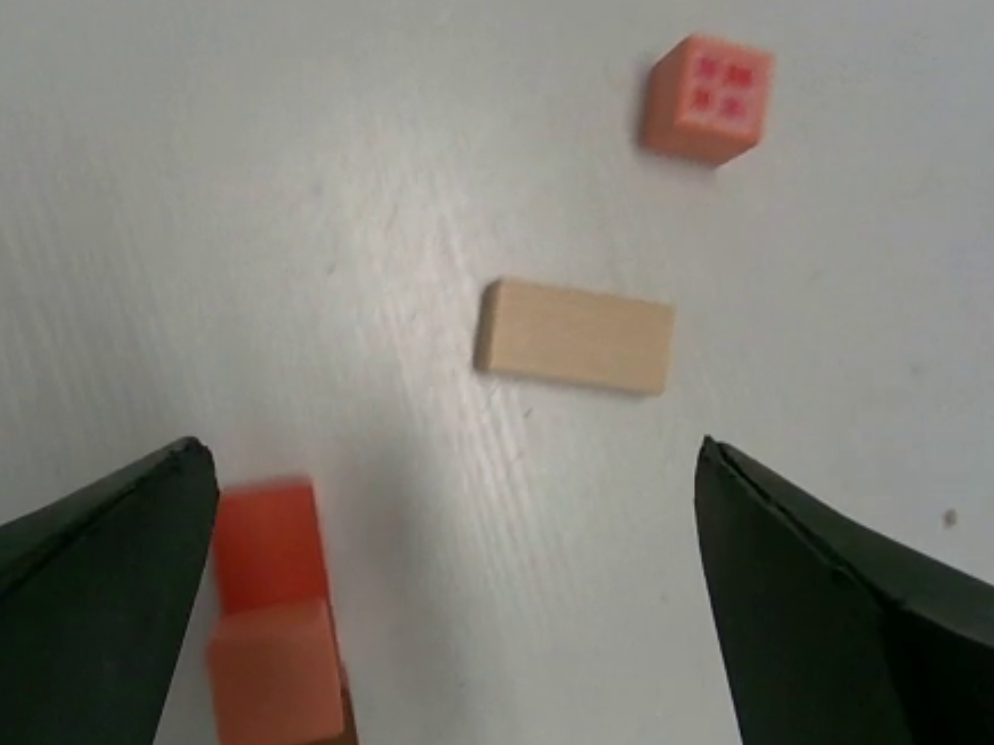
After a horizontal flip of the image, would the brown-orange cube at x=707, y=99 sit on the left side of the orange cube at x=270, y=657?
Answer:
yes
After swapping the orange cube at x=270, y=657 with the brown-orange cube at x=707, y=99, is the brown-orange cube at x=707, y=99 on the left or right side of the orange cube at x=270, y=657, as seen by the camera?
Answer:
left
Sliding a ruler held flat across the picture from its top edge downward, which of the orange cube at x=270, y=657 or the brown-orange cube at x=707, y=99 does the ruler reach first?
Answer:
the brown-orange cube
